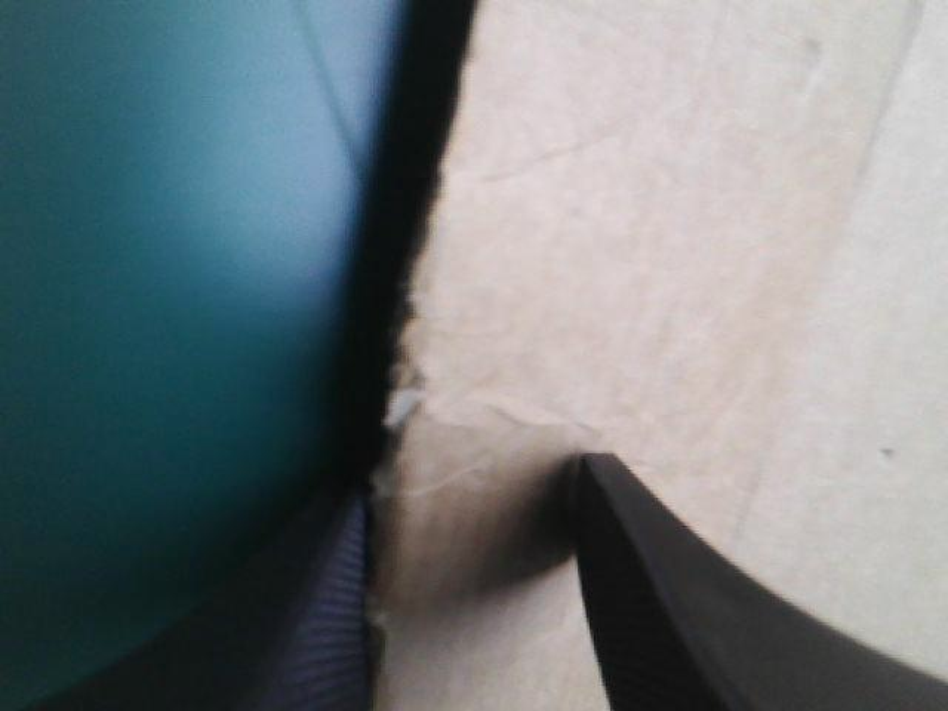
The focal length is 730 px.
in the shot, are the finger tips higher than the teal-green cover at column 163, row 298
No.
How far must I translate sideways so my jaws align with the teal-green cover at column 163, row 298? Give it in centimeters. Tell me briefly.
3.9 centimeters to the left.
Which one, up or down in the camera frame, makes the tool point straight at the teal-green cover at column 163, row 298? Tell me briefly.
Shift up, then it points at the teal-green cover at column 163, row 298.
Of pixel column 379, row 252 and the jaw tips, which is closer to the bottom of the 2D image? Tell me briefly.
The jaw tips are closer to the bottom edge than pixel column 379, row 252.
